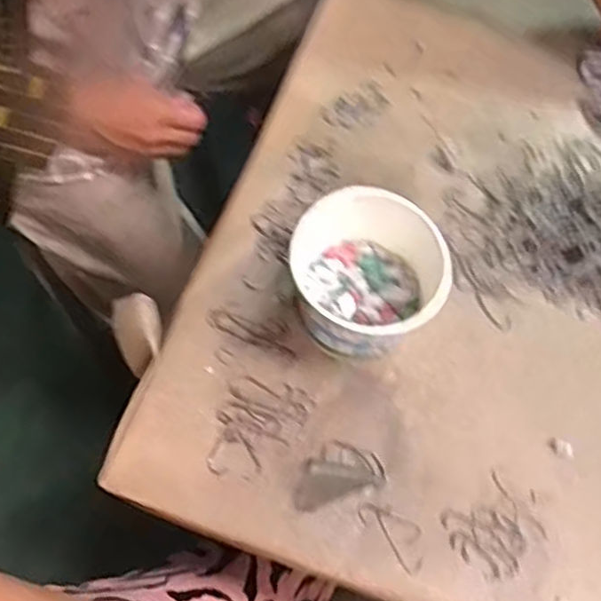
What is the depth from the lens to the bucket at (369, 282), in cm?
44.4
